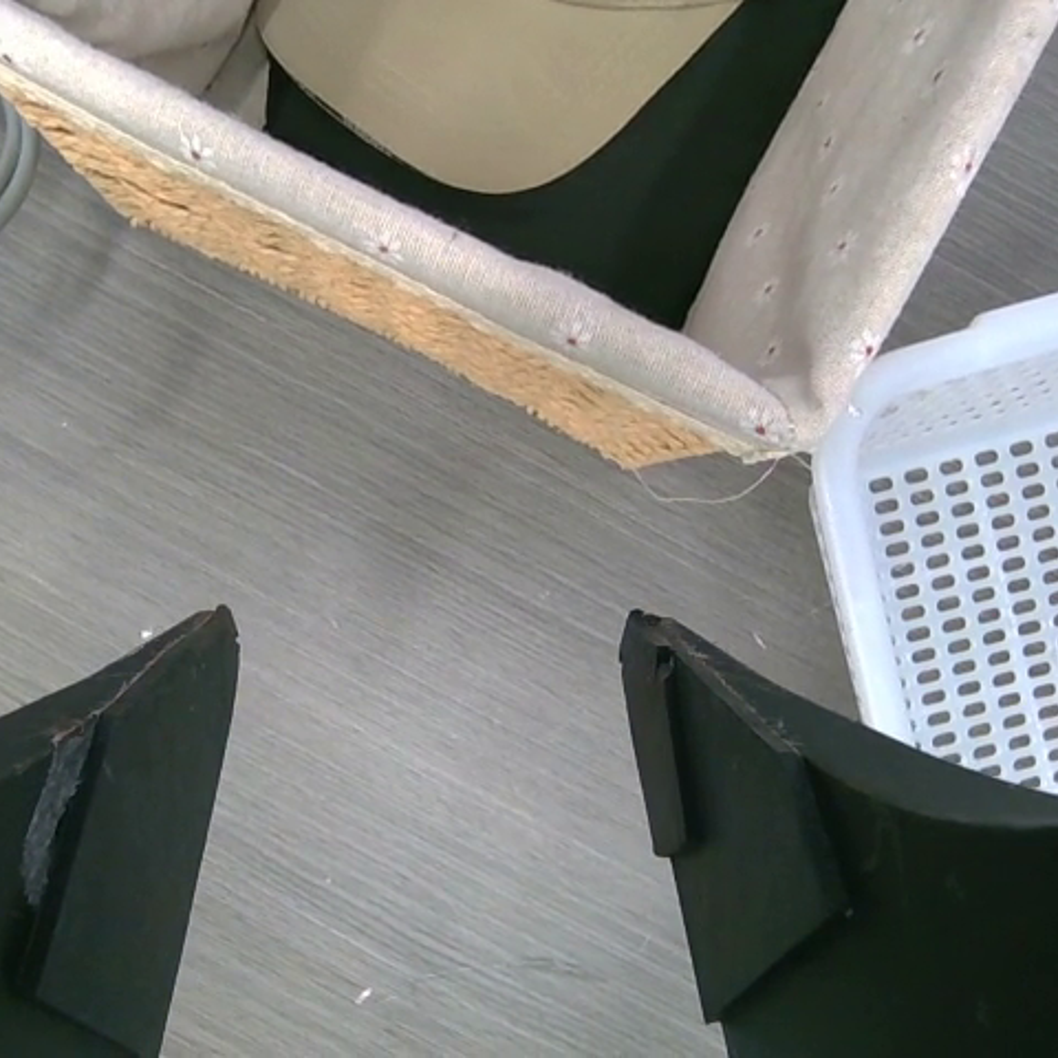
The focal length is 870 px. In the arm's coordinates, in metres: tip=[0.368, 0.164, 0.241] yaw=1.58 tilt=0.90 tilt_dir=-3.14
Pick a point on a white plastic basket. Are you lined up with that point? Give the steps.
White plastic basket: at (981, 474)
Spot straight below the gripper: (436, 581)
Offset right in the picture ≈ 0.234 m
Offset up in the picture ≈ 0.049 m
Picture right, in the arm's axes = (cos(yaw), sin(yaw)) = (cos(1.58), sin(1.58)) = (-0.009, 1.000)
Picture up, in the arm's axes = (-sin(yaw), cos(yaw)) = (-1.000, -0.009)
Move = offset right × picture right + offset up × picture up = 0.234 × (-0.009, 1.000) + 0.049 × (-1.000, -0.009) = (-0.051, 0.234) m
New position = tip + move = (0.368, 0.164) + (-0.051, 0.234) = (0.317, 0.398) m
Length of the move = √((-0.051)² + 0.234²) = 0.239 m
Lined up (within 0.02 m)? 0.239 ≥ 0.02, so no
